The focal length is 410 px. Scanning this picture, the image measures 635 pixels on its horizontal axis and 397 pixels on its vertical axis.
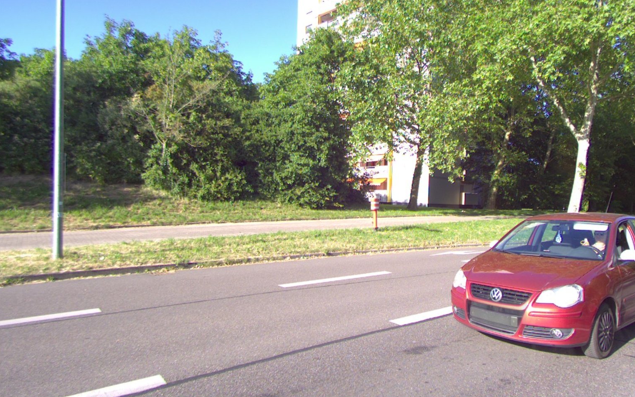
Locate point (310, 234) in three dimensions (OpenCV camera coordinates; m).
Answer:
(-0.21, 1.15, 13.79)

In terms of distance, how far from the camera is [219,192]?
20.4 meters

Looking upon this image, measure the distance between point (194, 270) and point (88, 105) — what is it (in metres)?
16.0

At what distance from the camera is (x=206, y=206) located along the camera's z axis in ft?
62.8

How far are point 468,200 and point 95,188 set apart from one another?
4131cm

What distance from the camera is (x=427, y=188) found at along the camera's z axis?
44508 mm

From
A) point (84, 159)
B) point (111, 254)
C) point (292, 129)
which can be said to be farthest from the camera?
point (292, 129)

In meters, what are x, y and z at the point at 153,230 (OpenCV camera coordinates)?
(-5.53, 1.06, 14.35)

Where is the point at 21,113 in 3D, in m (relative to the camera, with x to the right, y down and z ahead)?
(-13.09, -3.60, 19.22)

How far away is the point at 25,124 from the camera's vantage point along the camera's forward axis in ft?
62.6

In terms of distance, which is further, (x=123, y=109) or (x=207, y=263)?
(x=123, y=109)

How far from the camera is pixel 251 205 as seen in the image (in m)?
20.6

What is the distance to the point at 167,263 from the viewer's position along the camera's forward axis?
31.6ft

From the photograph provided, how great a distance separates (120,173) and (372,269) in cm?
1479

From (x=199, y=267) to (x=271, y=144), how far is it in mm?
13464

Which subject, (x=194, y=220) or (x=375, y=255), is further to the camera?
(x=194, y=220)

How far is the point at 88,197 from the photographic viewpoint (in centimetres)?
1762

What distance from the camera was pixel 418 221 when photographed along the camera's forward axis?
1984 centimetres

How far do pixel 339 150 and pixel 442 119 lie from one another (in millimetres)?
8651

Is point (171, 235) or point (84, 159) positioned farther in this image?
point (84, 159)

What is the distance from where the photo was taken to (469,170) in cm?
4888

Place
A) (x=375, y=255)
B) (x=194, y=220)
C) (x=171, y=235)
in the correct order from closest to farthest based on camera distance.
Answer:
(x=375, y=255)
(x=171, y=235)
(x=194, y=220)

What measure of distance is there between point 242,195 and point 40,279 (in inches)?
525
